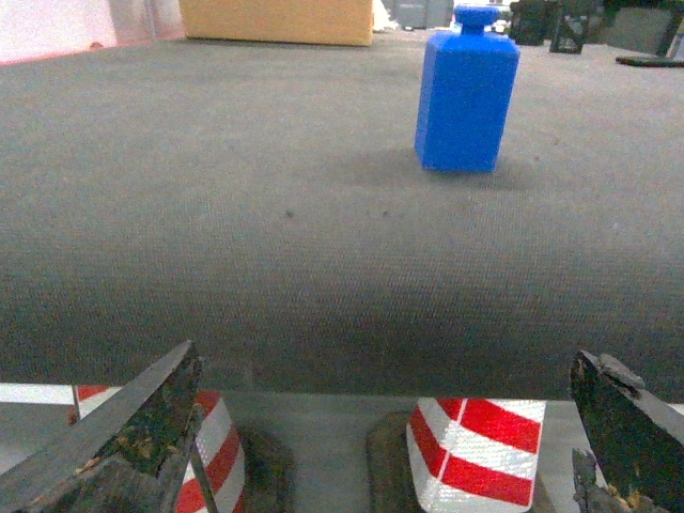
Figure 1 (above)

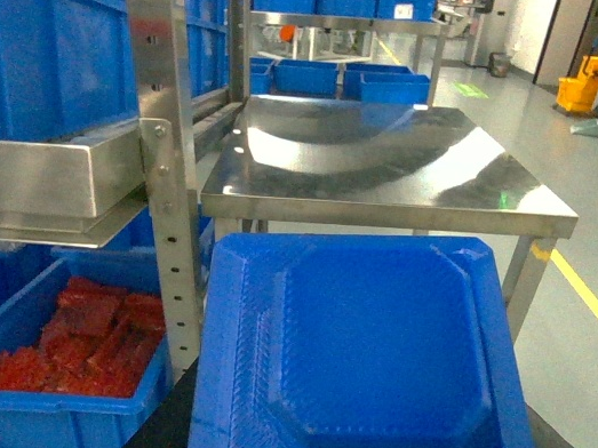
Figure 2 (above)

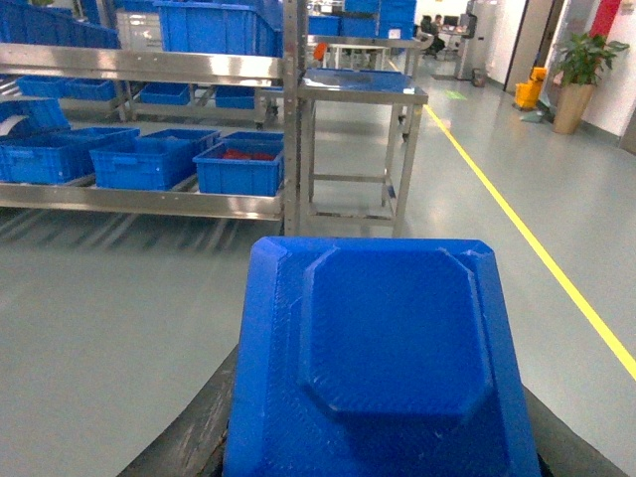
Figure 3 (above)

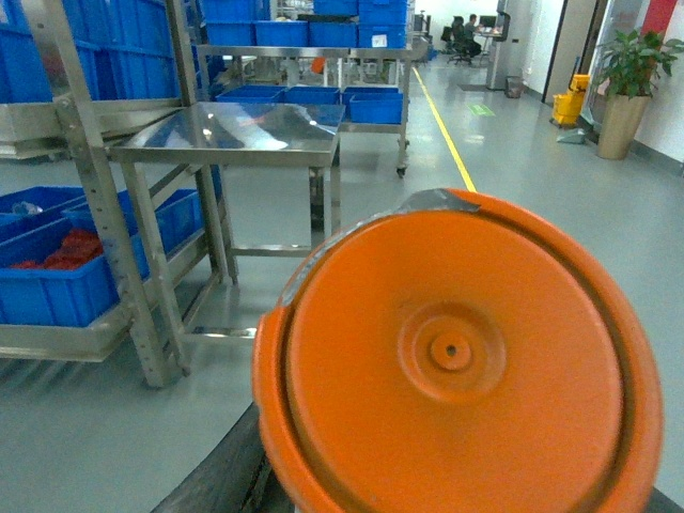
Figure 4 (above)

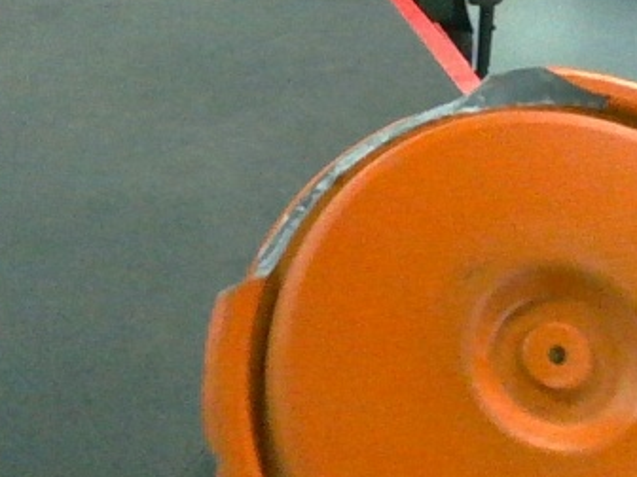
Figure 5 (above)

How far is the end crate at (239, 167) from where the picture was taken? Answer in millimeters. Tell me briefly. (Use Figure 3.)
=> Its depth is about 1679 millimeters.
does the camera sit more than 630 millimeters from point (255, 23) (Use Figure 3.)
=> yes
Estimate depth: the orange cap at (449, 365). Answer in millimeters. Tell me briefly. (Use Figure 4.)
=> The depth is 78 millimeters.
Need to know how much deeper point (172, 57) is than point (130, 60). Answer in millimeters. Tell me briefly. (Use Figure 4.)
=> Point (172, 57) sits 236 millimeters further back.
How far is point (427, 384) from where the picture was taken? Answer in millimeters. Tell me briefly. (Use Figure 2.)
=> About 61 millimeters from the camera.
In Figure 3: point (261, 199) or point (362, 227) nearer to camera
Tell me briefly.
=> Closer: point (261, 199)
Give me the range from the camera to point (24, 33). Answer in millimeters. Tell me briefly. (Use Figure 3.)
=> Its depth is about 1530 millimeters.
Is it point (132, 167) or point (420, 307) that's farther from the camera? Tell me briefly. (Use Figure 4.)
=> It would be point (132, 167).
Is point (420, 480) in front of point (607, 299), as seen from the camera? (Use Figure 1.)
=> no
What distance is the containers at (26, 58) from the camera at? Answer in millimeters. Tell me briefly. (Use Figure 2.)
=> Around 471 millimeters.
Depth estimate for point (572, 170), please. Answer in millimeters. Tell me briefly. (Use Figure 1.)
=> Approximately 279 millimeters.
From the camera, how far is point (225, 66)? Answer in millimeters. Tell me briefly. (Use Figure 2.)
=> It's about 1246 millimeters away.
